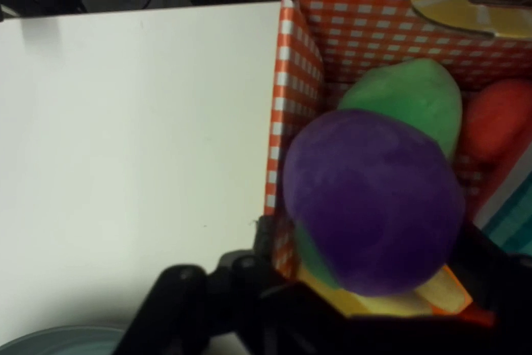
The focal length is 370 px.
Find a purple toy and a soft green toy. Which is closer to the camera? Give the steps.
Purple toy: at (373, 193), depth ≈ 13.0 cm
Soft green toy: at (409, 91), depth ≈ 18.7 cm
Compare the depths: 13.0 < 18.7
Closer: purple toy
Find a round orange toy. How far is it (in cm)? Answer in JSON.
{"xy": [502, 107], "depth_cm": 20.0}
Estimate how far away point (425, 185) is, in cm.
13.1
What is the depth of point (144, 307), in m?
0.098
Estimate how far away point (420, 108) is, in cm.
18.5
